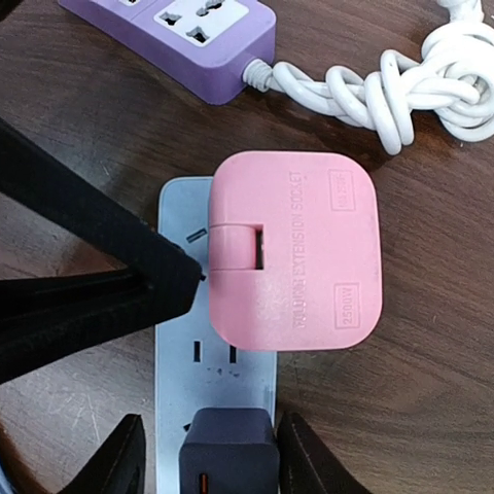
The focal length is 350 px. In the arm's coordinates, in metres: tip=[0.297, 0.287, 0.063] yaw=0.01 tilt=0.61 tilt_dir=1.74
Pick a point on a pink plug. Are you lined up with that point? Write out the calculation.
Pink plug: at (293, 248)
Going straight down, the gripper lands at: (211, 431)
Offset right in the picture ≈ 0.026 m
Offset up in the picture ≈ 0.055 m
Picture right, in the arm's axes = (cos(yaw), sin(yaw)) = (cos(0.01), sin(0.01)) = (1.000, 0.010)
Picture up, in the arm's axes = (-sin(yaw), cos(yaw)) = (-0.010, 1.000)
Move = offset right * picture right + offset up * picture up = 0.026 * (1.000, 0.010) + 0.055 * (-0.010, 1.000) = (0.025, 0.055) m
Goal = tip + move = (0.297, 0.287) + (0.025, 0.055) = (0.322, 0.342) m
Length of the move = sqrt(0.025^2 + 0.055^2) = 0.060 m
Lined up (within 0.02 m)? 0.060 >= 0.02, so no
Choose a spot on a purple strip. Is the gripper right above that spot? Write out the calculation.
Purple strip: at (201, 35)
Going straight down, the gripper lands at: (211, 431)
Offset right in the picture ≈ -0.003 m
Offset up in the picture ≈ 0.156 m
Picture right, in the arm's axes = (cos(yaw), sin(yaw)) = (cos(0.01), sin(0.01)) = (1.000, 0.010)
Picture up, in the arm's axes = (-sin(yaw), cos(yaw)) = (-0.010, 1.000)
Move = offset right * picture right + offset up * picture up = -0.003 * (1.000, 0.010) + 0.156 * (-0.010, 1.000) = (-0.005, 0.156) m
Goal = tip + move = (0.297, 0.287) + (-0.005, 0.156) = (0.292, 0.443) m
Length of the move = sqrt((-0.005)^2 + 0.156^2) = 0.156 m
Lined up (within 0.02 m)? 0.156 >= 0.02, so no
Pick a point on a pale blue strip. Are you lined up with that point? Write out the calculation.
Pale blue strip: at (216, 376)
Going straight down, the gripper lands at: (211, 431)
Offset right in the picture ≈ -0.003 m
Offset up in the picture ≈ 0.010 m
Picture right, in the arm's axes = (cos(yaw), sin(yaw)) = (cos(0.01), sin(0.01)) = (1.000, 0.010)
Picture up, in the arm's axes = (-sin(yaw), cos(yaw)) = (-0.010, 1.000)
Move = offset right * picture right + offset up * picture up = -0.003 * (1.000, 0.010) + 0.010 * (-0.010, 1.000) = (-0.003, 0.010) m
Goal = tip + move = (0.297, 0.287) + (-0.003, 0.010) = (0.294, 0.297) m
Length of the move = sqrt((-0.003)^2 + 0.010^2) = 0.010 m
Lined up (within 0.02 m)? 0.010 < 0.02, so yes
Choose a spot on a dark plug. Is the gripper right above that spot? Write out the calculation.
Dark plug: at (226, 453)
Going straight down, the gripper lands at: (211, 431)
Offset right in the picture ≈ 0.005 m
Offset up in the picture ≈ -0.005 m
Picture right, in the arm's axes = (cos(yaw), sin(yaw)) = (cos(0.01), sin(0.01)) = (1.000, 0.010)
Picture up, in the arm's axes = (-sin(yaw), cos(yaw)) = (-0.010, 1.000)
Move = offset right * picture right + offset up * picture up = 0.005 * (1.000, 0.010) + (-0.005) * (-0.010, 1.000) = (0.005, -0.005) m
Goal = tip + move = (0.297, 0.287) + (0.005, -0.005) = (0.302, 0.282) m
Length of the move = sqrt(0.005^2 + (-0.005)^2) = 0.007 m
Lined up (within 0.02 m)? 0.007 < 0.02, so yes
